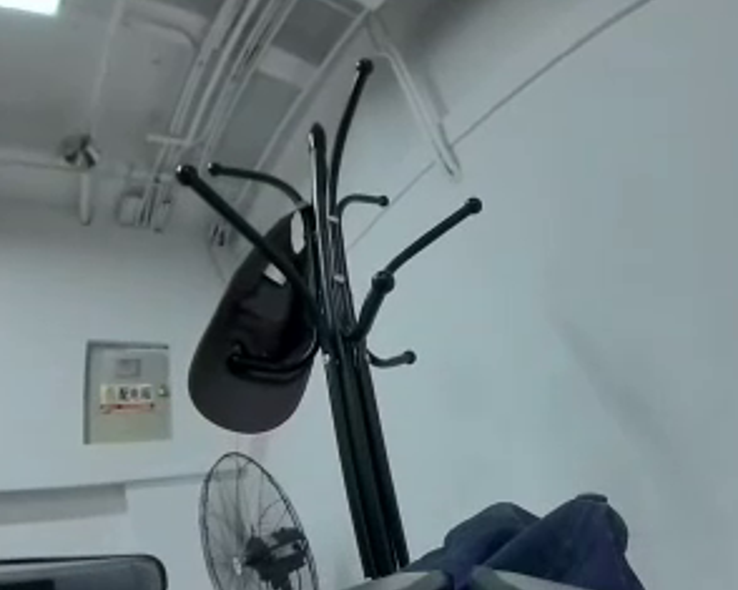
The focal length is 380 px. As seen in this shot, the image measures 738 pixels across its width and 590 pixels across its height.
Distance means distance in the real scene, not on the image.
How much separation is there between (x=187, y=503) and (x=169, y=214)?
5.799 feet

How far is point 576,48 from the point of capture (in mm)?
899

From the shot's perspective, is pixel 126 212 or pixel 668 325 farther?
pixel 126 212

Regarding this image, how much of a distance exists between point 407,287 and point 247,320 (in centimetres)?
80.0

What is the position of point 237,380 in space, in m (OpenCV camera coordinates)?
(-0.165, 0.100, 0.467)

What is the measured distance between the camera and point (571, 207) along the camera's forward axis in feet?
2.72

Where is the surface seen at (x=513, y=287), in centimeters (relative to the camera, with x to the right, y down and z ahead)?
(35.8, -2.8, 91.7)

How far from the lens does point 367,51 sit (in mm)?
1750

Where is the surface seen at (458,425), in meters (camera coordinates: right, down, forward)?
(0.237, 0.354, 0.973)

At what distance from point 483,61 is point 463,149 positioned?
0.34 metres

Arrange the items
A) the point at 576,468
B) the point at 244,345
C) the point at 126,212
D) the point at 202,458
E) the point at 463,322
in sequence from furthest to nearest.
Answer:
the point at 126,212, the point at 202,458, the point at 463,322, the point at 576,468, the point at 244,345

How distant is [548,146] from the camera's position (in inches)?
36.10

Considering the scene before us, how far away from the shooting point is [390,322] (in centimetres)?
129.8

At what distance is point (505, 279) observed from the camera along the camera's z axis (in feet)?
3.09

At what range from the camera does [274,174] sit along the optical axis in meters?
2.33

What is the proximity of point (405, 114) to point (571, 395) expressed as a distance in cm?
121.4

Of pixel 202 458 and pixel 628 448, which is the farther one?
pixel 202 458

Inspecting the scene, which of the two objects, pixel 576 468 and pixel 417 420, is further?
pixel 417 420

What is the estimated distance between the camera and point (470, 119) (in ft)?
3.83

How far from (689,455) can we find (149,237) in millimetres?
2946

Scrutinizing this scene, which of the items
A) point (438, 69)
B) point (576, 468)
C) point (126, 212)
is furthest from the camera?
point (126, 212)

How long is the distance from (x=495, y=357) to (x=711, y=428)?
0.53 m

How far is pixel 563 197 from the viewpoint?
0.85 metres
